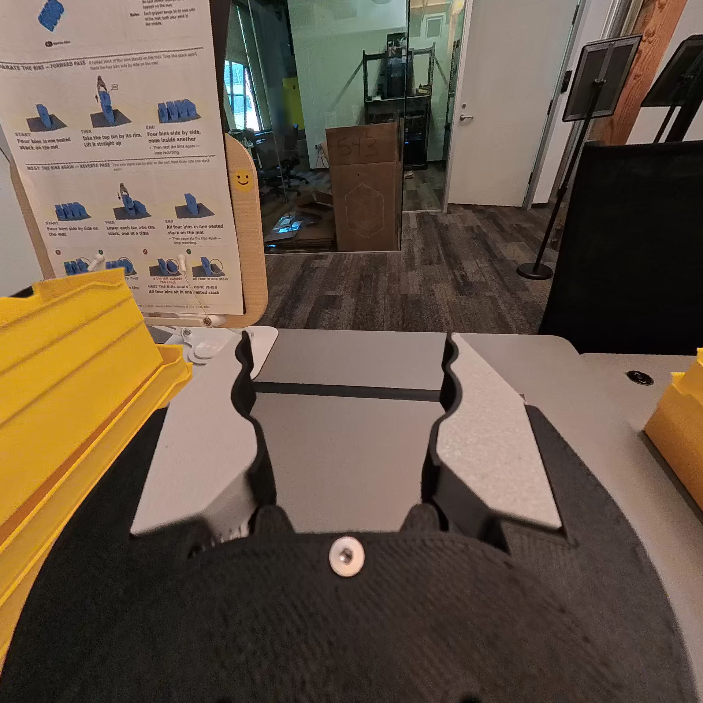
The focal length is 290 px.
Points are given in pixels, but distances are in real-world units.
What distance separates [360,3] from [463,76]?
9.737 ft

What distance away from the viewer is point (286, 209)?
4.192 metres

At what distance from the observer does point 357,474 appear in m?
0.366

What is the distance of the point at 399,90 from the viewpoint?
4.894m

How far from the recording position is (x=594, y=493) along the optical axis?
2.52 inches

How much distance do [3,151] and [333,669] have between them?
3.994m

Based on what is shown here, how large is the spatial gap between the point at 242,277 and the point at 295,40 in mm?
6880

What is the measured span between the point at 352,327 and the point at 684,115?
161.7cm

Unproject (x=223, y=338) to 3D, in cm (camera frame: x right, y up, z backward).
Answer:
(-25.7, 2.6, -59.1)

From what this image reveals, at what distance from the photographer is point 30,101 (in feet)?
1.155

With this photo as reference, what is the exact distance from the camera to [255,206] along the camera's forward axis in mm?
364

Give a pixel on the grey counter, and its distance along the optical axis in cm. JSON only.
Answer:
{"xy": [342, 456], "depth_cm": 38.7}

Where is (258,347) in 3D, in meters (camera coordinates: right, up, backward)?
(-0.181, 0.007, -0.573)

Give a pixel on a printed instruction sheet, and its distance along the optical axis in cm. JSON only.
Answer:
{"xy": [114, 152], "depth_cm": 35.9}

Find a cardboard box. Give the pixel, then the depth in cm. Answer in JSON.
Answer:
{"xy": [365, 190], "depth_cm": 244.7}

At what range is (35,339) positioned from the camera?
0.205 metres

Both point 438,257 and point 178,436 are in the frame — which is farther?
point 438,257

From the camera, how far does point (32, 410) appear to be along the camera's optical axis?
19.9cm

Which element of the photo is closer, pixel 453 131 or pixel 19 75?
pixel 19 75

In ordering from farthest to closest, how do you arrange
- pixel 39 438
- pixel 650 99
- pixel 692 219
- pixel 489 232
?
pixel 489 232 > pixel 650 99 > pixel 692 219 > pixel 39 438
